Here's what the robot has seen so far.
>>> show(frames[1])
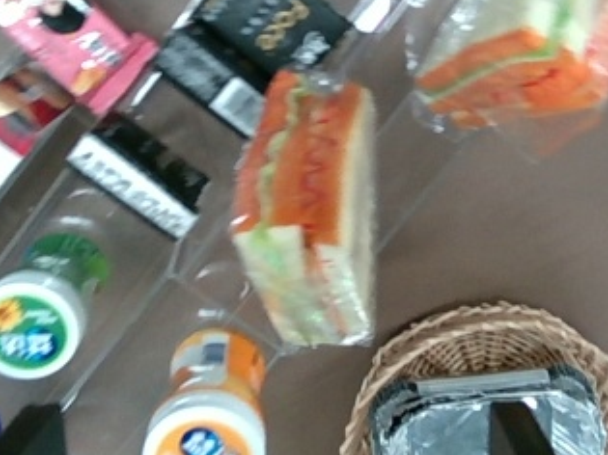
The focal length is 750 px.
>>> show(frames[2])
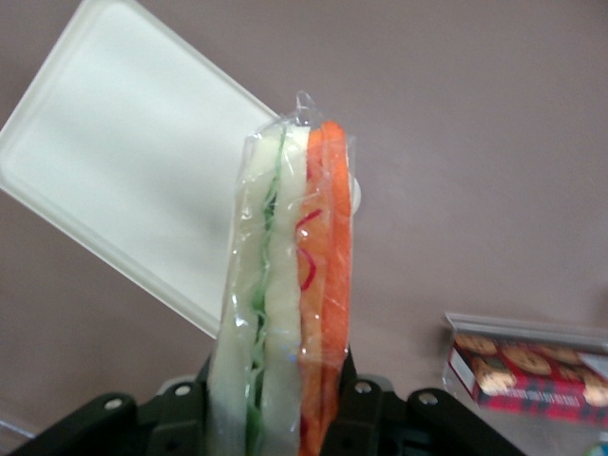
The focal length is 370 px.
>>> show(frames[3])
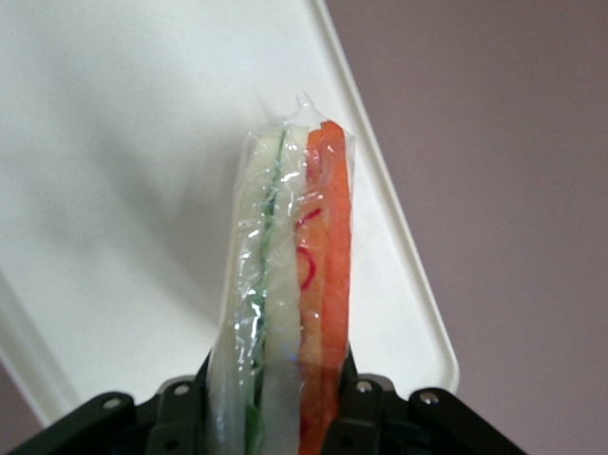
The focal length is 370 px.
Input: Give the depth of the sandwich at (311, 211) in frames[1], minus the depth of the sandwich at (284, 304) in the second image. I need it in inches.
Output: 6.5 inches
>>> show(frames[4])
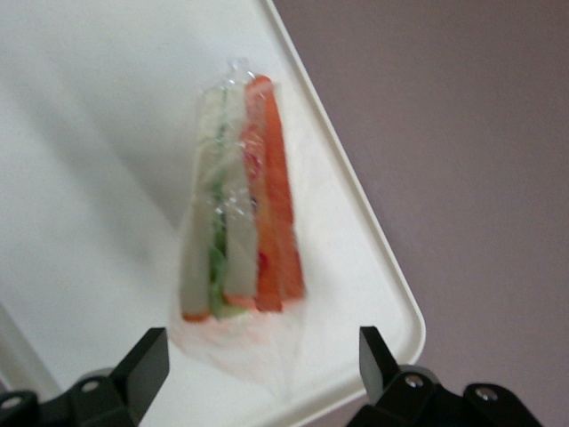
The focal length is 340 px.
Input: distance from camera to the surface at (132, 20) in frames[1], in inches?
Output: 19.9 inches
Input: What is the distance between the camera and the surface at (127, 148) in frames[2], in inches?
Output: 17.1 inches
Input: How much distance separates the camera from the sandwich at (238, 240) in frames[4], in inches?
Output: 5.7 inches
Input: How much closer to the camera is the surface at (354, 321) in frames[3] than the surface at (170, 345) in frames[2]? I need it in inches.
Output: 7.9 inches
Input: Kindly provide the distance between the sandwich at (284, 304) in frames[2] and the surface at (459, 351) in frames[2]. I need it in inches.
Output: 14.3 inches
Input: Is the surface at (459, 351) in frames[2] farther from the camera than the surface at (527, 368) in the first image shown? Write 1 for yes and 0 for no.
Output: 0
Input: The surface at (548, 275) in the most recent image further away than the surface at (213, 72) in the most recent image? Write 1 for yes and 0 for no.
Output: 1
